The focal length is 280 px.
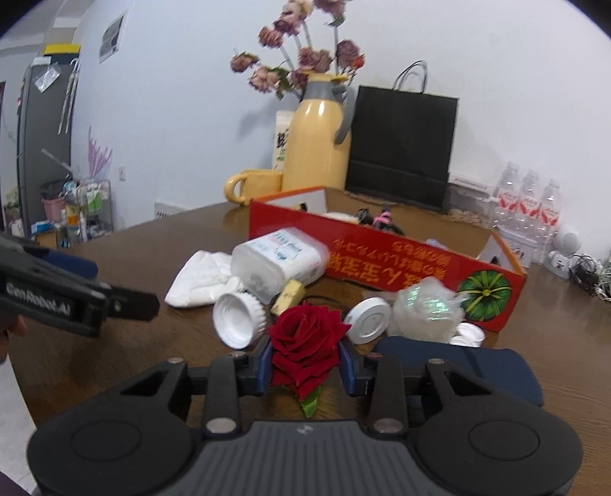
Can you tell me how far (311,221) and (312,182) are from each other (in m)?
0.284

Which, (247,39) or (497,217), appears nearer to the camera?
(497,217)

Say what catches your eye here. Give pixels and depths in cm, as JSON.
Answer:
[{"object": "red rose", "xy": [304, 336], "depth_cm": 12.9}, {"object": "navy case", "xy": [477, 366], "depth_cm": 15.8}, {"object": "white disc", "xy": [369, 315], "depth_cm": 20.8}, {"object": "toppled plastic jar", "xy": [279, 263], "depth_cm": 24.9}, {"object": "red cardboard box", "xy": [401, 263], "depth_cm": 27.8}, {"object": "white lid", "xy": [239, 319], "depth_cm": 20.5}]

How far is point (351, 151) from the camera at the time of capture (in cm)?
64.1

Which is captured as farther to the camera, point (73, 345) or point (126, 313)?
point (73, 345)

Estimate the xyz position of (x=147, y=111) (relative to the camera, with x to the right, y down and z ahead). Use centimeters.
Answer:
(-78.7, -81.0, 107.3)

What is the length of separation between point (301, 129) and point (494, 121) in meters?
0.498

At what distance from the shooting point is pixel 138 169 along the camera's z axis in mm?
1231

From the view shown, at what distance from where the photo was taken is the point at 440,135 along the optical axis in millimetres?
519

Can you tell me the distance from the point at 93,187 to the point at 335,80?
1.550m

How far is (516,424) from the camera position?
46 millimetres

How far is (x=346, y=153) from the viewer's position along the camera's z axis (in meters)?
0.559

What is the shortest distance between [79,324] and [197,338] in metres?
0.110

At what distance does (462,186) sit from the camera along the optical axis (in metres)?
0.511

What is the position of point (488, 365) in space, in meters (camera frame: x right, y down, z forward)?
(0.126, 0.062, 0.159)

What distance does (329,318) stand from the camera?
13.8 centimetres

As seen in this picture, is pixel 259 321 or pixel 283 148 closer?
pixel 259 321

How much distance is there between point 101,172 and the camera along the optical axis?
4.749ft
